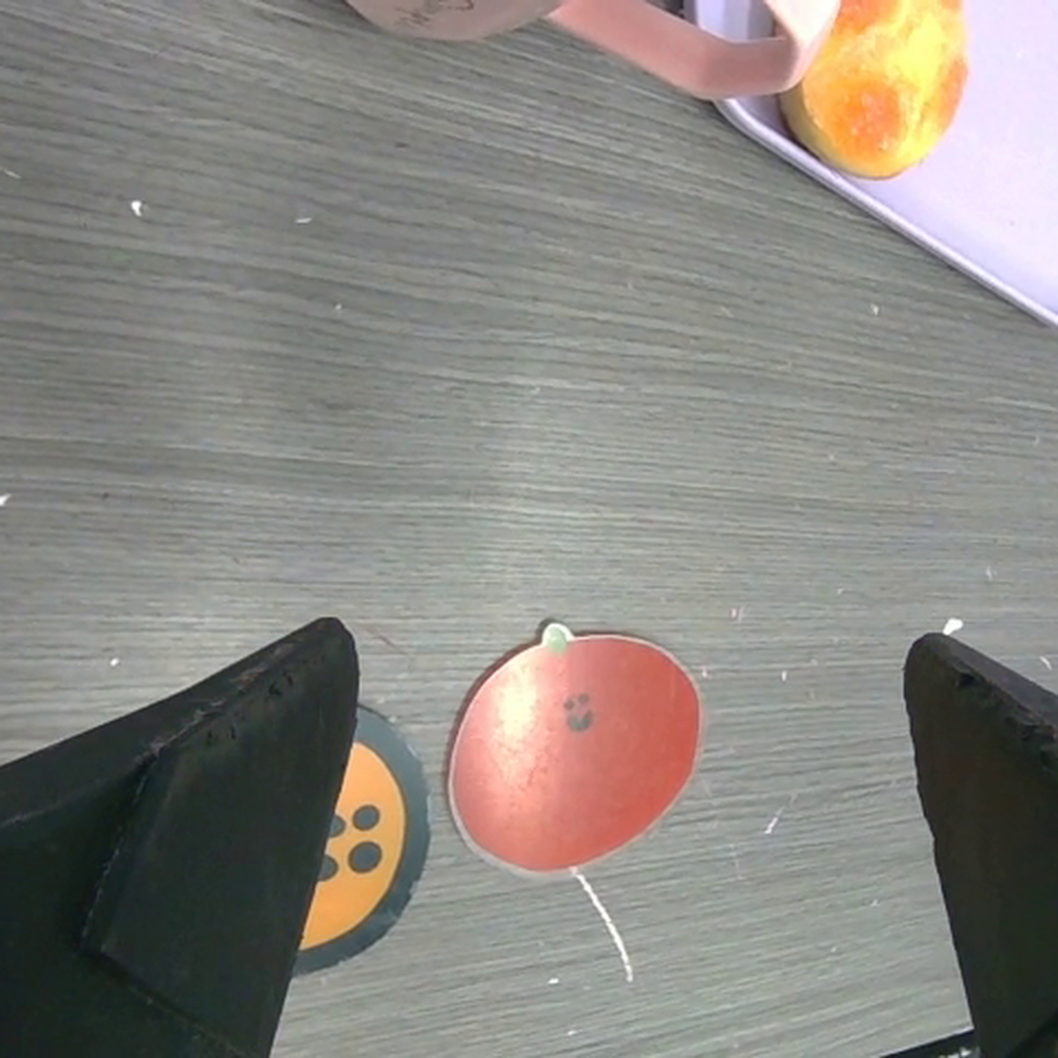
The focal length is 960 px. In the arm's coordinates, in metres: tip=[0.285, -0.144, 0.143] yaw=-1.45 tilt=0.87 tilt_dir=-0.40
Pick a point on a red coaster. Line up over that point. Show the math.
Red coaster: pixel (576, 752)
Spot straight below the gripper: (388, 539)
Error right in the picture ≈ 0.057 m
Error up in the picture ≈ -0.072 m
Picture right, in the arm's axes = (cos(yaw), sin(yaw)) = (cos(-1.45), sin(-1.45)) = (0.121, -0.993)
Picture up, in the arm's axes = (-sin(yaw), cos(yaw)) = (0.993, 0.121)
Move = error right * picture right + error up * picture up = 0.057 * (0.121, -0.993) + (-0.072) * (0.993, 0.121) = (-0.065, -0.065) m
New position = tip + move = (0.285, -0.144) + (-0.065, -0.065) = (0.220, -0.209) m
Distance to move = sqrt((-0.065)^2 + (-0.065)^2) = 0.092 m
Lined up before moving (within 0.02 m)? 0.092 >= 0.02, so no
